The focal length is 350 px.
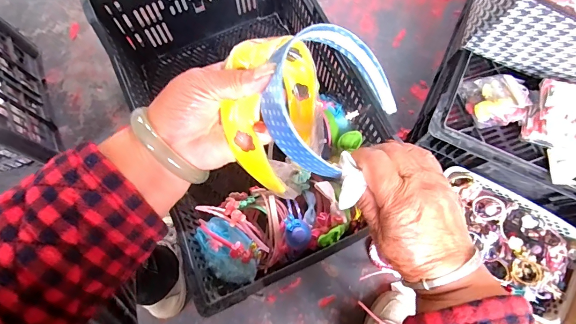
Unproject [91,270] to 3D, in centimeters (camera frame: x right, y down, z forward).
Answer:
(-13.8, 7.6, 24.9)

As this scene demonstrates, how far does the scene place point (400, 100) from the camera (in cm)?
90.0

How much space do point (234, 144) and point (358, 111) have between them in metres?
0.43

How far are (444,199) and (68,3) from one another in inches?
41.87

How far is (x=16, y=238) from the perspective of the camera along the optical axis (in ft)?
0.77

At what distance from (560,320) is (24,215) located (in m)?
0.81

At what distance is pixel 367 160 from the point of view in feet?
0.89

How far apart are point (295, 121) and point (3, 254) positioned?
0.881 ft

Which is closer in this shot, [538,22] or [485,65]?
[538,22]

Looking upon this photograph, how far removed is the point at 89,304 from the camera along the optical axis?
0.27 m

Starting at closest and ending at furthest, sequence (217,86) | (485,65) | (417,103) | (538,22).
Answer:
(217,86)
(538,22)
(485,65)
(417,103)

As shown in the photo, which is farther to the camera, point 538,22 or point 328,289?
point 328,289

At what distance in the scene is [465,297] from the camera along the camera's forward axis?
0.26m

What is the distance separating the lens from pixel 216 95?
259 mm

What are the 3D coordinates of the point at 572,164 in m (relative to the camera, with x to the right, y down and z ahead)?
(0.491, 0.004, 0.613)

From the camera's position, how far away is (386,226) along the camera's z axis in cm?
26.4

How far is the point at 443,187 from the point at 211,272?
453mm

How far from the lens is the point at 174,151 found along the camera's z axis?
26.5 cm

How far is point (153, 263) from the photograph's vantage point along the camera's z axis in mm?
541

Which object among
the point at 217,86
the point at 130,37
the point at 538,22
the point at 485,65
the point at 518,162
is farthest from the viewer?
the point at 130,37

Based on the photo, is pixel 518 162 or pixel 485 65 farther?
pixel 485 65

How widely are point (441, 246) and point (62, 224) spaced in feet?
0.87

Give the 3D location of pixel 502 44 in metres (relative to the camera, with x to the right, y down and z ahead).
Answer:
(0.367, -0.202, 0.607)
